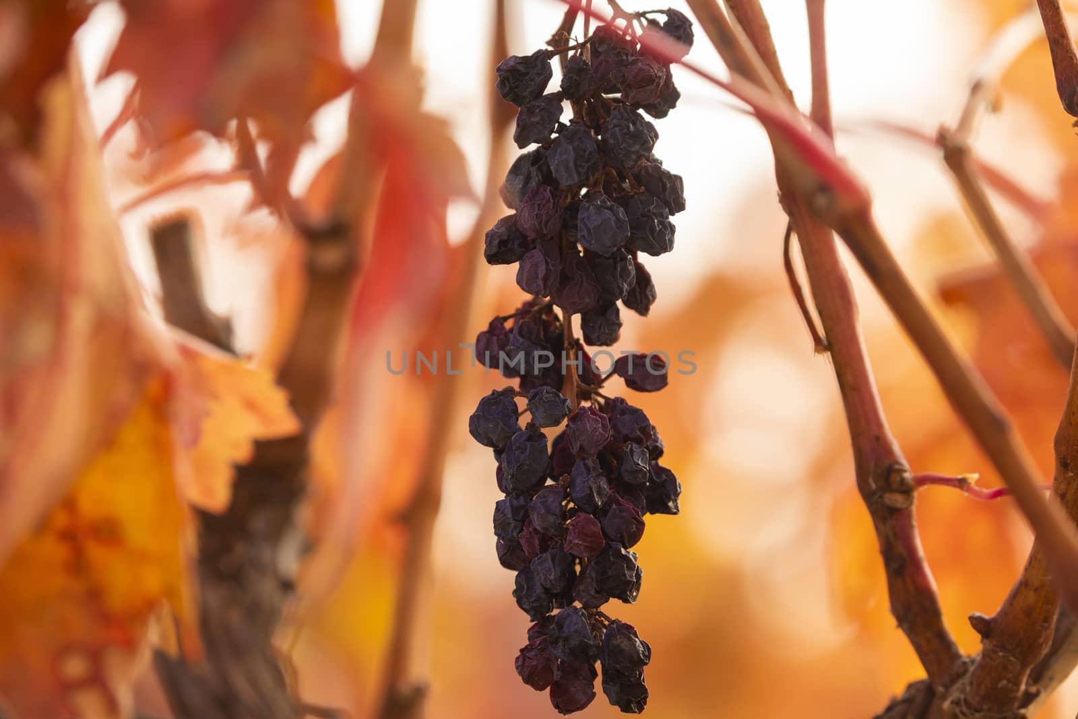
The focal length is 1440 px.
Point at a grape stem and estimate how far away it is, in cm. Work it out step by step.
Pixel: (965, 485)
Edges: (913, 479), (1050, 490)
Span in pixels = sqrt((1050 - 913)^2 + (490 - 479)^2) = 137 px
Physical span ≈ 3.1 cm
Depth = focal length * physical span / span in pixels = 1440 * 3.1 / 137 = 32.6 cm
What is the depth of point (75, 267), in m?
0.390
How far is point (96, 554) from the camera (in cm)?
40.6
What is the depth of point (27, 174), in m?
0.394
